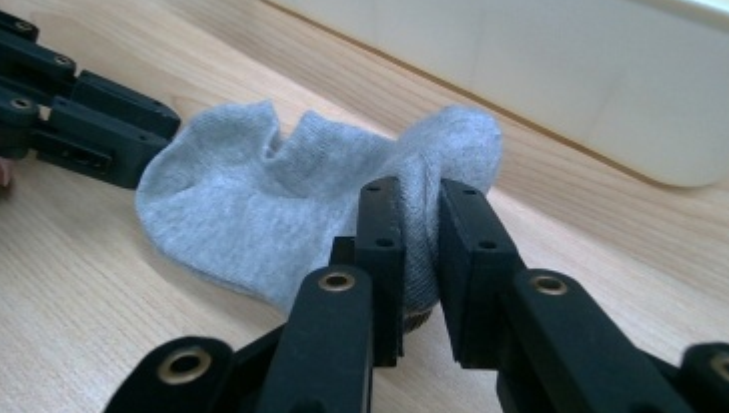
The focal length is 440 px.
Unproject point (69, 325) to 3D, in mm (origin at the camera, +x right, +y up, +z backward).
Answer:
(-101, -41, -153)

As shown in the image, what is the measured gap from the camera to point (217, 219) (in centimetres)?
16.5

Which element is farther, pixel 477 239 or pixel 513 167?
pixel 513 167

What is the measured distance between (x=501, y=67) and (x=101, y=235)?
0.584 ft

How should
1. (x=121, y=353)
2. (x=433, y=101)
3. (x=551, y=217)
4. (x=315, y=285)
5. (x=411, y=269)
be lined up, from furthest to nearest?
1. (x=433, y=101)
2. (x=551, y=217)
3. (x=121, y=353)
4. (x=411, y=269)
5. (x=315, y=285)

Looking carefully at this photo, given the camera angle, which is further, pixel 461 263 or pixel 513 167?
pixel 513 167

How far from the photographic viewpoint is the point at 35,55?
15.9cm

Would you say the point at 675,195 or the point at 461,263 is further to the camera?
the point at 675,195

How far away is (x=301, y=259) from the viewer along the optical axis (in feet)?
0.477

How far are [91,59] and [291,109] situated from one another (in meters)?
0.120

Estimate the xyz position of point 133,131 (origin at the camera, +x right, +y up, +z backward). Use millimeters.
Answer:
(-87, 28, -166)

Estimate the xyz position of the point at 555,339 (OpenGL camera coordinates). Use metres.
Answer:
(0.025, -0.018, -0.057)

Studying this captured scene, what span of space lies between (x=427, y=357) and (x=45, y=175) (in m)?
0.178

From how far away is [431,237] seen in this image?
0.095 meters

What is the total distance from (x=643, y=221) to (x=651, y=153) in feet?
0.090

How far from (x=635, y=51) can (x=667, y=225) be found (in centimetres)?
7.2

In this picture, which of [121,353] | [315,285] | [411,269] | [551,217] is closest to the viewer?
[315,285]

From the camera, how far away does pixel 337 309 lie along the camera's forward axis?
0.210ft

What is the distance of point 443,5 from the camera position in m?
0.182

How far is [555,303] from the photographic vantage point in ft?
0.209

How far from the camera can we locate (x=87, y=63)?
0.778 ft

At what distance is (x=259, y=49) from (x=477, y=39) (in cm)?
12.2

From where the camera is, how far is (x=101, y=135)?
6.26 inches
